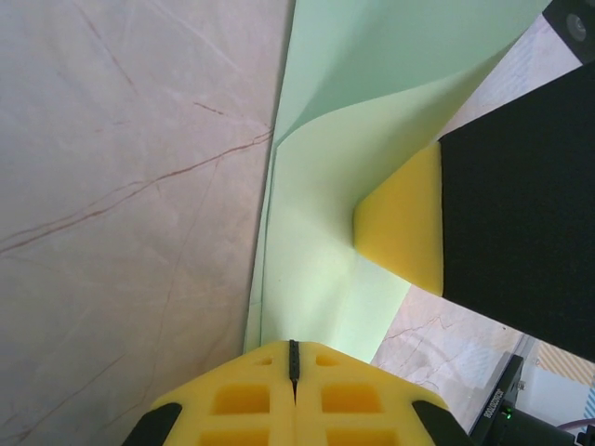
Does point <118, 417> fall at a range of less than 3 cm from the camera? Return JSON.
=> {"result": false}
Distance of point <220, 128> from the lens (centimetres)? Round it. Return JSON.
=> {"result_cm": 7}
Point <118, 417> and point <332, 343>: distance (centimetres)? Round it. Return JSON.
=> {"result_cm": 7}
the camera and point <260, 35> less than 10 cm apart? Return JSON.
=> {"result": true}
nearer the camera? point <513, 385> or point <299, 121>
Return JSON.
=> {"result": "point <299, 121>"}
Please determine whether point <332, 343> is closer to the camera than point <141, 88>. Return JSON.
=> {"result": false}
Q: distance between point <513, 385> and point <299, 121> (centimetres)? Round it. Return JSON.
=> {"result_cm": 45}
